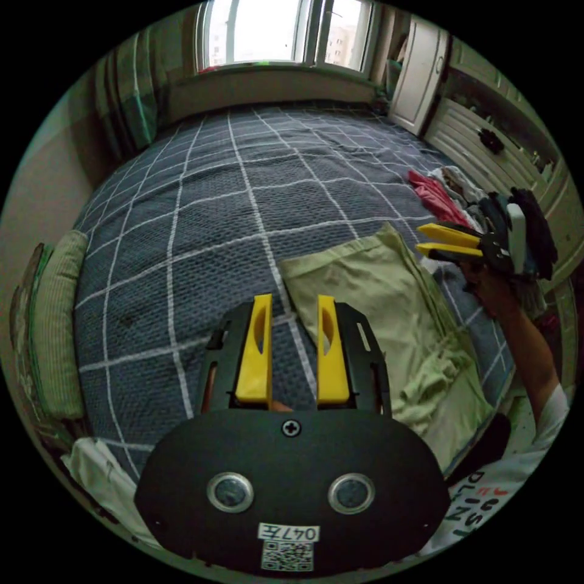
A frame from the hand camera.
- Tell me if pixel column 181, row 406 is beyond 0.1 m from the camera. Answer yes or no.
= yes
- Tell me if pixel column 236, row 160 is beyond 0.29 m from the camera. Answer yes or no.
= yes
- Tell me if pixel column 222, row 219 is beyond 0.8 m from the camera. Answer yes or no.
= no
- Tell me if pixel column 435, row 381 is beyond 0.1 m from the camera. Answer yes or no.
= yes
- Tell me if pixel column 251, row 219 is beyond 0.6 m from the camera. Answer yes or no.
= no
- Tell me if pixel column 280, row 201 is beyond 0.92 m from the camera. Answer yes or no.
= no
